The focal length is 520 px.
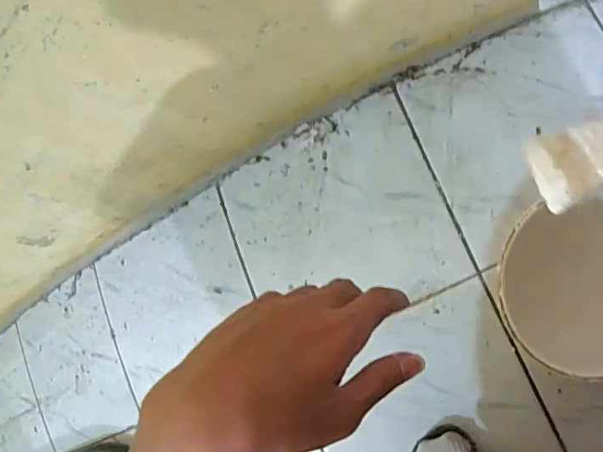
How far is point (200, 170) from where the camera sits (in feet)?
2.517

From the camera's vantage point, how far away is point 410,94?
68.6 cm

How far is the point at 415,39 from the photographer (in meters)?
0.612

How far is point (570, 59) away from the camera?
0.598 m

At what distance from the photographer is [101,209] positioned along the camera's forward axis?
2.445 ft

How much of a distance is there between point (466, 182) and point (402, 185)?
8.4 cm

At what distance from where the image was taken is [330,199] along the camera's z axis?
2.336 ft

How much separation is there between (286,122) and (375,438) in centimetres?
44.3

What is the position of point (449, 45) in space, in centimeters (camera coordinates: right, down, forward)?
(18.8, -24.4, 64.9)

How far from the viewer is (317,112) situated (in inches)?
28.73

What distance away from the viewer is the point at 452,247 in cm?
63.8

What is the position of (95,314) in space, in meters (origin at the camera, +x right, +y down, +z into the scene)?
(-0.388, 0.154, 0.889)

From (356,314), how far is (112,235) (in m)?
0.678

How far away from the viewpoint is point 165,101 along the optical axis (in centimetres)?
56.4

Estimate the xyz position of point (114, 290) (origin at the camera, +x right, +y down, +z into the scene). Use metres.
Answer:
(-0.342, 0.110, 0.880)
